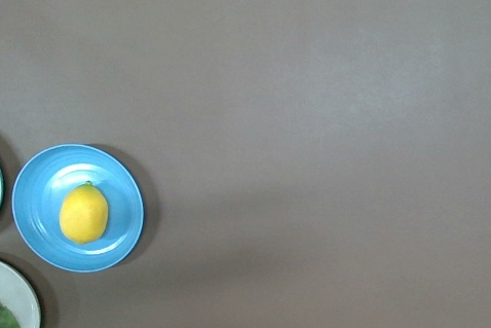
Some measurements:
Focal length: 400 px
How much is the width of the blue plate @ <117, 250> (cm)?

roughly 19.5cm

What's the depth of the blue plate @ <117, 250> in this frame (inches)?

It's 24.2in away.

